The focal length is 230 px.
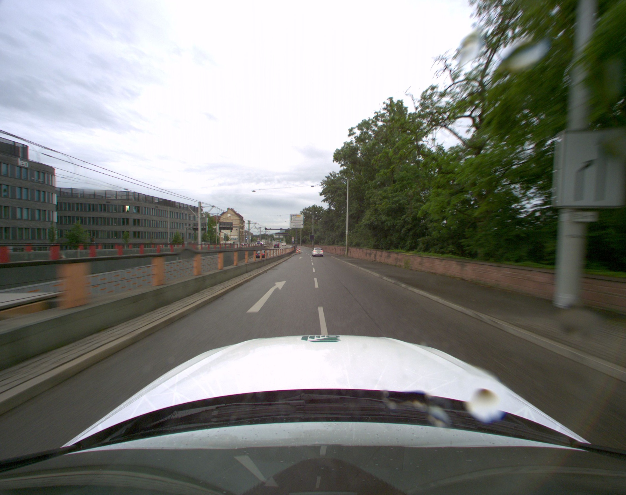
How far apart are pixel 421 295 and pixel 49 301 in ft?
28.7

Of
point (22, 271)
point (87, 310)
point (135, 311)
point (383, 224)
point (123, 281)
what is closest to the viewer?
point (87, 310)

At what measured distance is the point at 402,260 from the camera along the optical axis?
1621 cm

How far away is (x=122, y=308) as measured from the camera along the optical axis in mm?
4339

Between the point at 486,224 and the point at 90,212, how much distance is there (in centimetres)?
8957

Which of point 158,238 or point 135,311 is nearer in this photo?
point 135,311

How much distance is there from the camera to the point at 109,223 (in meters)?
66.0

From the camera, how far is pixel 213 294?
6970mm

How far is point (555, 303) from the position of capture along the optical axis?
5.33 m

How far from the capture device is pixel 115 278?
15143mm

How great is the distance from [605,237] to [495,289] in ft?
11.0

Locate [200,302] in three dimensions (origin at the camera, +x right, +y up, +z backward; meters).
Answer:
(-3.01, -1.44, -6.05)

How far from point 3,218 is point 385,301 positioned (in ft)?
216

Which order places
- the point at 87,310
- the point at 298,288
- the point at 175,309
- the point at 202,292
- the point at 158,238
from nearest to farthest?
the point at 87,310, the point at 175,309, the point at 202,292, the point at 298,288, the point at 158,238

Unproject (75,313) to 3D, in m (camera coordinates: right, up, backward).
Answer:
(-3.59, -0.99, -3.48)

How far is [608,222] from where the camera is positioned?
18.3ft

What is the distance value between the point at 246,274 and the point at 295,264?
9.45 metres

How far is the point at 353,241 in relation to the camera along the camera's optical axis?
1450 inches

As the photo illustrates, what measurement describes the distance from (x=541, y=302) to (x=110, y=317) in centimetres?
929

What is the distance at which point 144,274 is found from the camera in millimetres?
17932

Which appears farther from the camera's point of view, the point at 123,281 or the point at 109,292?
the point at 123,281

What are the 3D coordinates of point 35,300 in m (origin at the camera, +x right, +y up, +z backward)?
(-5.08, -0.96, -4.23)

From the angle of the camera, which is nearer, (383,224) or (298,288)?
(298,288)
